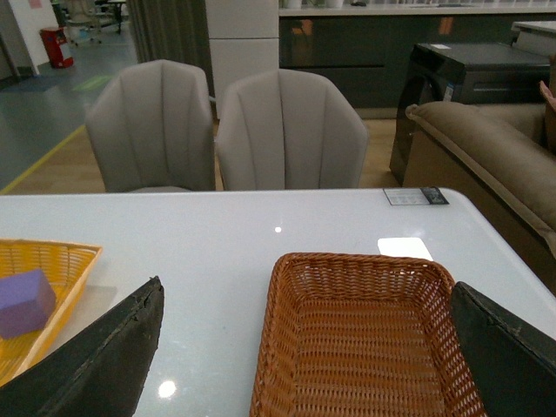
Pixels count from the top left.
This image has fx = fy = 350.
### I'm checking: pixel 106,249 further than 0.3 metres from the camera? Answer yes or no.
yes

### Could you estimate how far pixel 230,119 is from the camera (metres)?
0.974

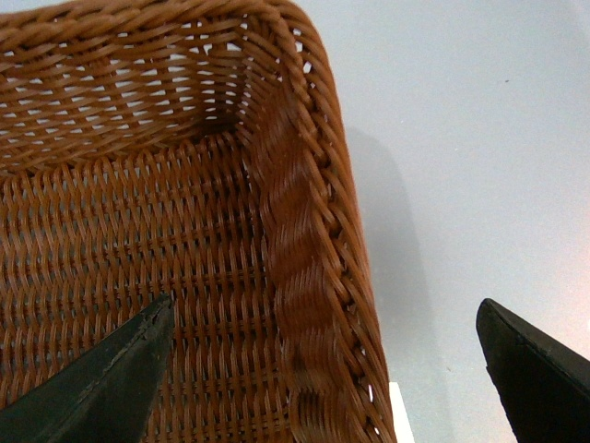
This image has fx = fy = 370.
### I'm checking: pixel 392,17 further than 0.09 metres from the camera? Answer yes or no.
yes

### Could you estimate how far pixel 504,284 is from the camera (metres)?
0.186

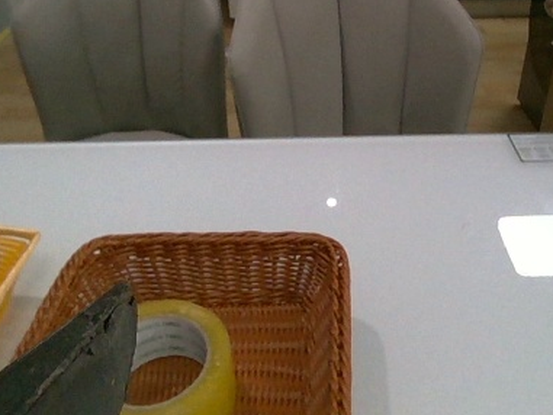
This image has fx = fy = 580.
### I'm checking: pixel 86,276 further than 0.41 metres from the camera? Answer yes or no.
yes

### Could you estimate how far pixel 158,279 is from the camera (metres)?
0.546

